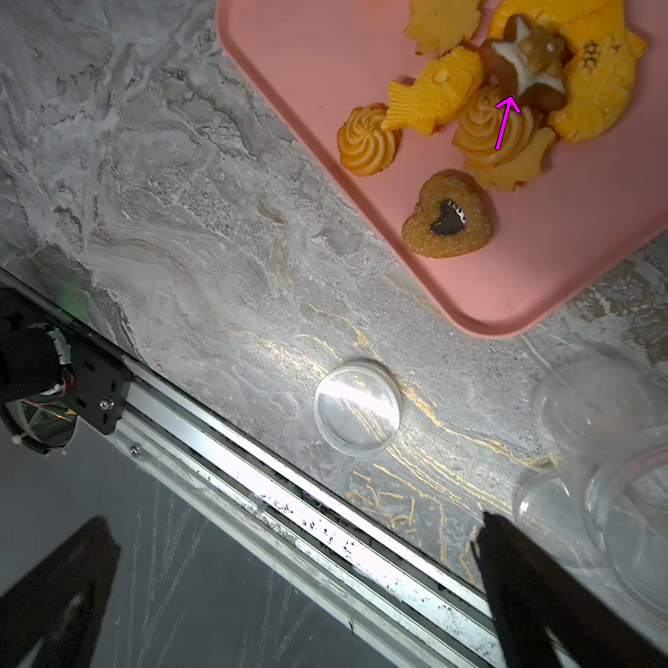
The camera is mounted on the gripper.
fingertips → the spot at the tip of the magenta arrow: 21.1 cm
